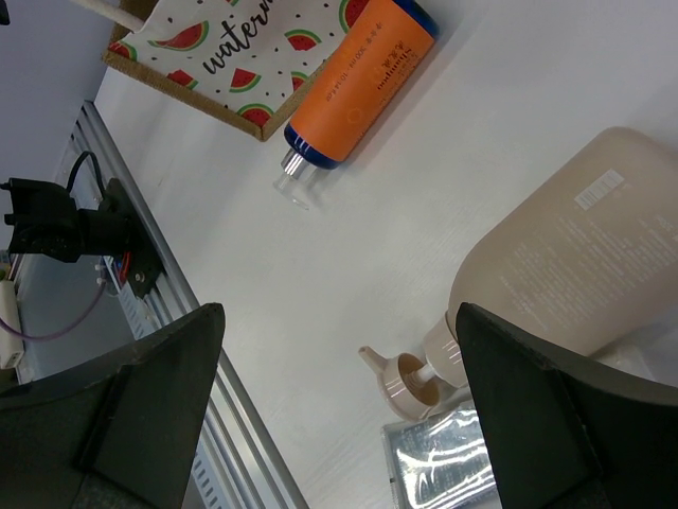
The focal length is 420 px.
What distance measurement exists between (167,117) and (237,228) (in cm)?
22.6

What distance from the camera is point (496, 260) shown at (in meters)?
0.230

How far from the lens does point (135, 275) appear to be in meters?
0.572

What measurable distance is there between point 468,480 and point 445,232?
0.169 meters

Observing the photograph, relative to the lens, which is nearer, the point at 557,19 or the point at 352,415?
the point at 557,19

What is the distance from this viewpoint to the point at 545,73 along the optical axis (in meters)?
0.273

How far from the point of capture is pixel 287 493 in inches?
15.47

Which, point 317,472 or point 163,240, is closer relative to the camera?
point 317,472

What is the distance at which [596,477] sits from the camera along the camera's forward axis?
68 mm

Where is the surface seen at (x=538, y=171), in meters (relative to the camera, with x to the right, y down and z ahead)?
(0.129, -0.058, 0.272)

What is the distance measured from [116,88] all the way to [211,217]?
0.357 meters

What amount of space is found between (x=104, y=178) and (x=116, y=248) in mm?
170

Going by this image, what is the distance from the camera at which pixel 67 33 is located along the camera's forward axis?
2.128ft

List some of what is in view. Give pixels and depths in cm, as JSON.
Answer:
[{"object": "orange bottle", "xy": [360, 80], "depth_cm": 30.5}, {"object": "beige bottle", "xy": [561, 255], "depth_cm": 20.8}, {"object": "tube", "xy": [445, 467], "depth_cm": 27.3}]

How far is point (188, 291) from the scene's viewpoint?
1.680 feet

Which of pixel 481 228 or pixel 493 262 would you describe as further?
pixel 481 228

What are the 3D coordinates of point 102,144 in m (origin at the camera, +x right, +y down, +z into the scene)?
(-0.395, -0.187, 0.674)

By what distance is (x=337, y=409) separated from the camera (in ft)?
1.186
